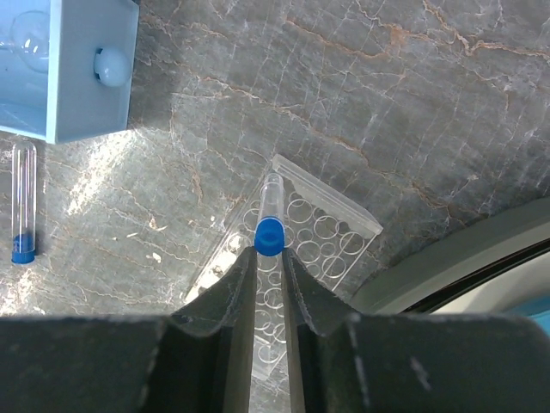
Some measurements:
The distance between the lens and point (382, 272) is 23.3 centimeters.
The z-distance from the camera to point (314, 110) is 21.3 centimeters.
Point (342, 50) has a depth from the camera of 20.3 centimeters.
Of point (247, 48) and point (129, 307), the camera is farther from point (129, 307).
